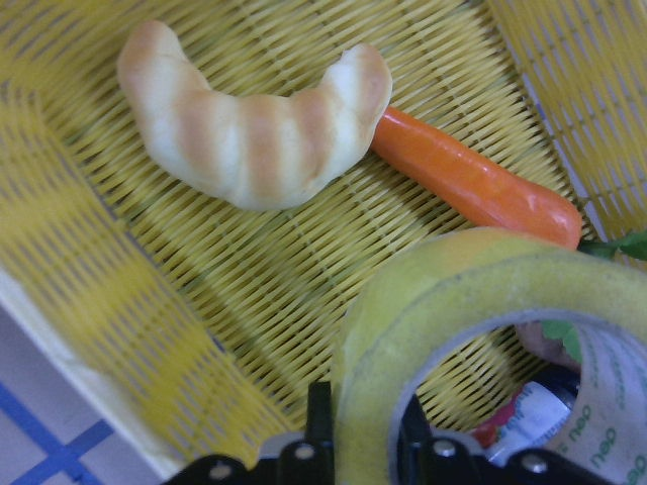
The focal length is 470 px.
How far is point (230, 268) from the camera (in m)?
0.244
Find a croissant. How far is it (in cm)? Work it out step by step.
Position in the image: (244, 121)
Edges: (130, 107), (374, 134)
Apparent size = √((374 - 130)² + (134 - 107)²) = 245 px
True size ≈ 10.5 cm
Depth = focal length · true size / apparent size = 470 · 10.5 / 245 = 20.1 cm
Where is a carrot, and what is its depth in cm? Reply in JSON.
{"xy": [475, 181], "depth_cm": 23.1}
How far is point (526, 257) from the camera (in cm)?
12.2
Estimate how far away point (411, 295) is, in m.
0.126
